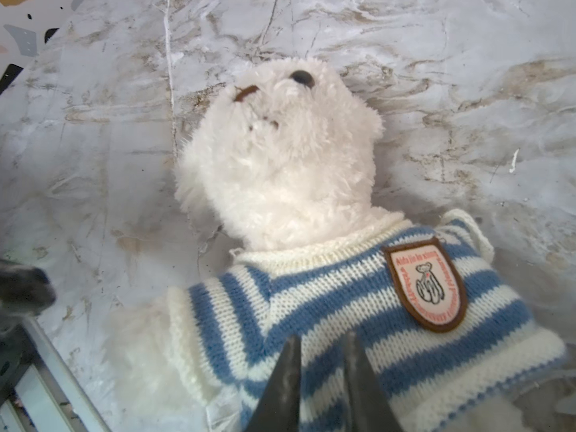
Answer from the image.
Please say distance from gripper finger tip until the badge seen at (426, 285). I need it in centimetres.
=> 5
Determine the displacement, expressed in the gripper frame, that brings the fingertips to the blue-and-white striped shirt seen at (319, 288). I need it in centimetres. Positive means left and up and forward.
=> 0, 0, 2
